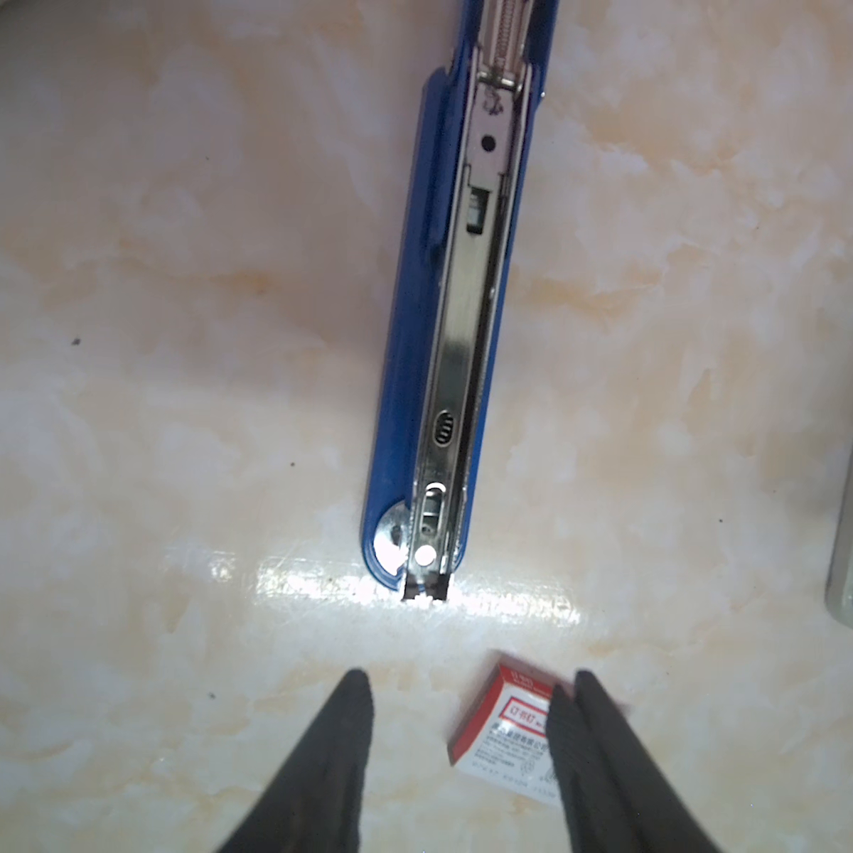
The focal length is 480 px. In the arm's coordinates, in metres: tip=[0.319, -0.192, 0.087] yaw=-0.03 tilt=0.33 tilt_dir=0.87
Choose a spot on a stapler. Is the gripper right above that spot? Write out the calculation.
Stapler: at (466, 333)
Where the gripper would land: (424, 570)
Gap right in the image ~ 0.013 m
Gap up in the image ~ 0.065 m
Image right, in the arm's axes = (cos(yaw), sin(yaw)) = (cos(-0.03), sin(-0.03)) = (1.000, -0.030)
Image up, in the arm's axes = (-sin(yaw), cos(yaw)) = (0.030, 1.000)
Move = gap right * image right + gap up * image up = 0.013 * (1.000, -0.030) + 0.065 * (0.030, 1.000) = (0.015, 0.065) m
Target = tip + move = (0.319, -0.192) + (0.015, 0.065) = (0.334, -0.127) m
Length of the move = sqrt(0.015**2 + 0.065**2) = 0.067 m
Lined up (within 0.02 m)? 0.067 >= 0.02, so no
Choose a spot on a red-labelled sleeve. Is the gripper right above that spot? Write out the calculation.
Red-labelled sleeve: at (503, 727)
Where the gripper would land: (424, 570)
Gap right in the image ~ 0.032 m
Gap up in the image ~ -0.074 m
Image right, in the arm's axes = (cos(yaw), sin(yaw)) = (cos(-0.03), sin(-0.03)) = (1.000, -0.030)
Image up, in the arm's axes = (-sin(yaw), cos(yaw)) = (0.030, 1.000)
Move = gap right * image right + gap up * image up = 0.032 * (1.000, -0.030) + (-0.074) * (0.030, 1.000) = (0.030, -0.075) m
Target = tip + move = (0.319, -0.192) + (0.030, -0.075) = (0.349, -0.267) m
Length of the move = sqrt(0.030**2 + (-0.075)**2) = 0.081 m
Lined up (within 0.02 m)? 0.081 >= 0.02, so no
